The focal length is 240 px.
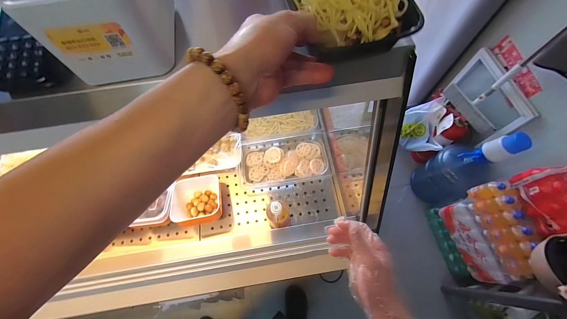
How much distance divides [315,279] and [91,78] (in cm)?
141.1

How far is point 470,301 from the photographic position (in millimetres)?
1214

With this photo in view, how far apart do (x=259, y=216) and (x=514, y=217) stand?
41.56 inches

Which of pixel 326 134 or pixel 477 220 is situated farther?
pixel 477 220

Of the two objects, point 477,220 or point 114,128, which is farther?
point 477,220

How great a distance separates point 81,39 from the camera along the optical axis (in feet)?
0.81

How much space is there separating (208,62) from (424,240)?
177.2cm

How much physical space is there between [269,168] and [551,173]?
1024 millimetres

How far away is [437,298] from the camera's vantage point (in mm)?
1437

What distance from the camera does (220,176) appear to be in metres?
0.90

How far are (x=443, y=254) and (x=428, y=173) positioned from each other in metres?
0.49

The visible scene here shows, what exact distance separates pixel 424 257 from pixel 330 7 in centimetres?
170.6

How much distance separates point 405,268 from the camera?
1.59m

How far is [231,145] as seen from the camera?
3.060 feet

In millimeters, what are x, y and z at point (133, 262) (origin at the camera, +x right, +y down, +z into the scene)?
(-422, 289, 683)

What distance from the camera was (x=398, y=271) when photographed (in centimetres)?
163.4

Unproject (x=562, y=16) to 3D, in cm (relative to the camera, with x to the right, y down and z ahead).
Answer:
(103.3, -52.9, 89.8)

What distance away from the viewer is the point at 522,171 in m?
1.02

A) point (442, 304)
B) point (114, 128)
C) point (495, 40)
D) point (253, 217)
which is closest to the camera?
point (114, 128)

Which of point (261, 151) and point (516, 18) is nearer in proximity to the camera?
point (261, 151)

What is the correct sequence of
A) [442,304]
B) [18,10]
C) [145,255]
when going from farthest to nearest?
[442,304] → [145,255] → [18,10]

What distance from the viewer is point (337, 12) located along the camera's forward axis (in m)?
0.27

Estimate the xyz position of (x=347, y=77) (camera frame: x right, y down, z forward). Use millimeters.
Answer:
(90, -115, 341)
